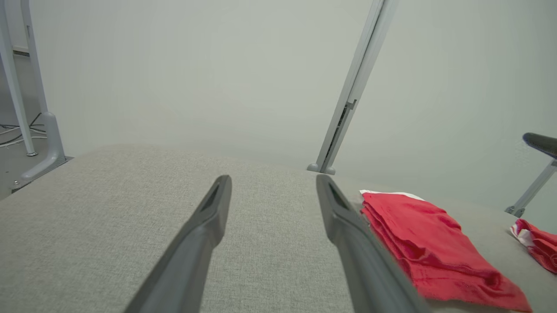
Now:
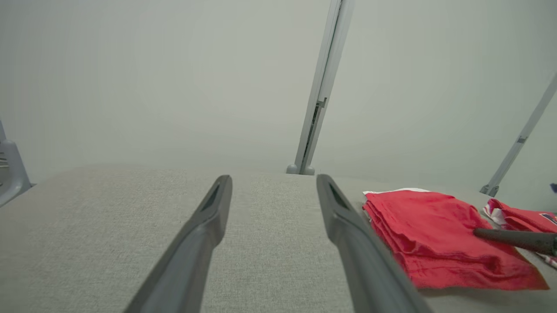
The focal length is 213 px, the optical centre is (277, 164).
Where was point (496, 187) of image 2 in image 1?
[522, 209]
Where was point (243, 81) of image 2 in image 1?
[275, 76]
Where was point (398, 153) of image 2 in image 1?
[423, 163]
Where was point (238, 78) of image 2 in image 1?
[270, 72]
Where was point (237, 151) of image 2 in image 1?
[261, 144]
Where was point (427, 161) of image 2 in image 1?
[453, 174]
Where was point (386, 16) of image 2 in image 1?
[428, 22]
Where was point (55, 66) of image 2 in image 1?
[100, 46]
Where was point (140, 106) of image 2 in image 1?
[174, 92]
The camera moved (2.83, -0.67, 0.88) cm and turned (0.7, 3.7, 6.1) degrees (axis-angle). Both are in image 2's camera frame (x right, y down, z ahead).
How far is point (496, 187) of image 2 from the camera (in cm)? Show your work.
In image 1: (522, 209)
Lens distortion: too large to triangulate
Depth by eye ~ 102.4 cm
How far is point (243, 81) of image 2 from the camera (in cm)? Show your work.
In image 1: (275, 76)
Lens distortion: small
With the camera's turn undone = (275, 76) rotated by (-0.7, -3.7, -6.1) degrees = (252, 80)
Disparity in x = 252 - 243 = 9 px, too small to triangulate
Depth by eye ~ 68.0 cm
